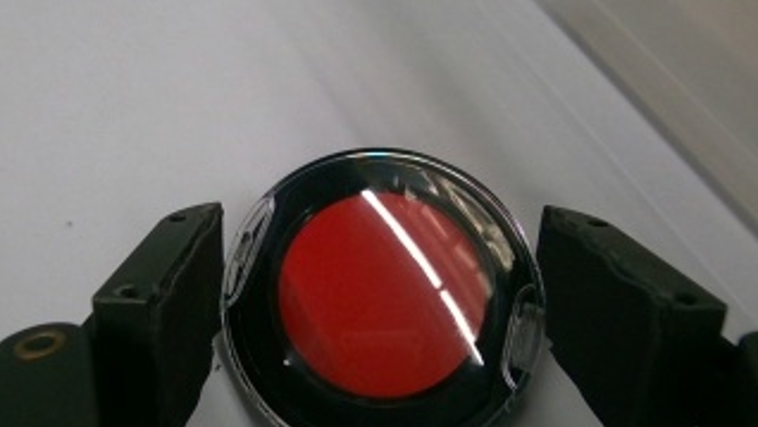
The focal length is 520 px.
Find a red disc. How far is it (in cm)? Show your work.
Pixel: (382, 277)
Opposite edges: (336, 203), (428, 386)
Size in the image = sqrt((428 - 336)**2 + (386 - 203)**2) = 205 px
Real size ~ 3.5 cm
Distance = focal length * real size / size in the image = 520 * 3.5 / 205 = 8.9 cm
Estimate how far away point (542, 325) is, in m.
0.09
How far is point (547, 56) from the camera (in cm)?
13.1
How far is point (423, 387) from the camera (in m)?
0.08
